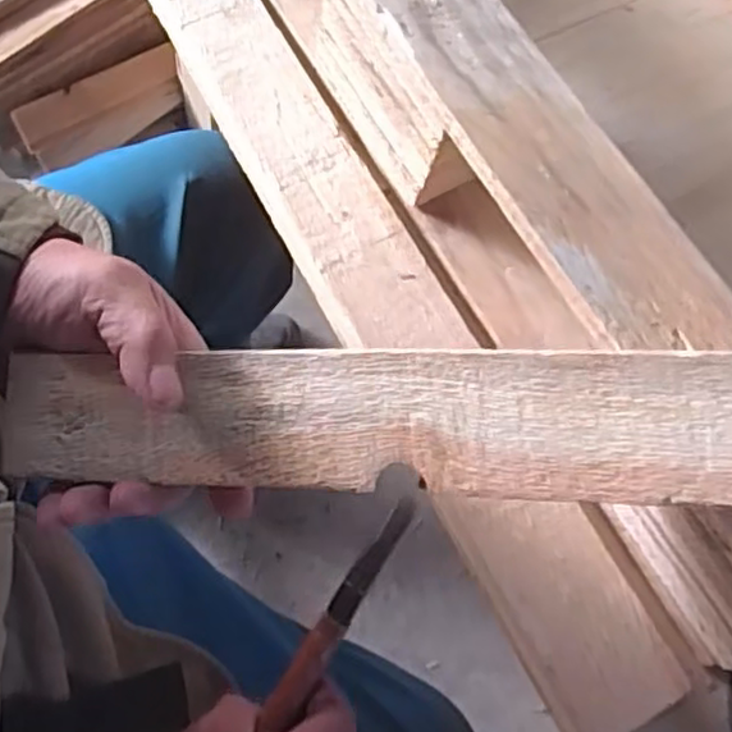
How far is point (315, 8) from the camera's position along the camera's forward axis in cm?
51.6

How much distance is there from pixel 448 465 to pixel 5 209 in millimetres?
225

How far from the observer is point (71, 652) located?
1.405ft

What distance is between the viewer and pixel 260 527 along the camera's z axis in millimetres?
1096

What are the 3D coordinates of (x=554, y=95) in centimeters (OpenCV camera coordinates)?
(9.0, -13.2, 40.0)

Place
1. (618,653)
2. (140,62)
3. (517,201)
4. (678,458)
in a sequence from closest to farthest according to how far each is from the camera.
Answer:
(678,458) < (517,201) < (618,653) < (140,62)

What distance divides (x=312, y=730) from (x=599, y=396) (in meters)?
0.242

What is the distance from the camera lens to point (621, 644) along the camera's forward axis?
44.8 cm

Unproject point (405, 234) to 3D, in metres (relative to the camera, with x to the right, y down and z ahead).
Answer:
(0.022, -0.078, 0.486)

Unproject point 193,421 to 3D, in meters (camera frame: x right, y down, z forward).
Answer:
(-0.076, 0.023, 0.362)

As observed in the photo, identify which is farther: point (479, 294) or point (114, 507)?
point (479, 294)

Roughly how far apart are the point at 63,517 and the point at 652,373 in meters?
0.246

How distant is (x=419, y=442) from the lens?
0.355 meters

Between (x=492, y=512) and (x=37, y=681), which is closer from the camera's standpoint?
(x=37, y=681)

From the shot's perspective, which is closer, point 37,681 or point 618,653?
point 37,681

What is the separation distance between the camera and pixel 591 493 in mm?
351

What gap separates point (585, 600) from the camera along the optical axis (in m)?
0.451

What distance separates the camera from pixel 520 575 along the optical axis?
448 mm

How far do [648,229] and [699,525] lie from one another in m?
0.129

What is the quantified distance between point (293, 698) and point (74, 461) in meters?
0.188

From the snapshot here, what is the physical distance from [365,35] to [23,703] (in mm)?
363

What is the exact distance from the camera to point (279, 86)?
500 millimetres

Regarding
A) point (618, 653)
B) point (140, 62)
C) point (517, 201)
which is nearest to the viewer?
point (517, 201)
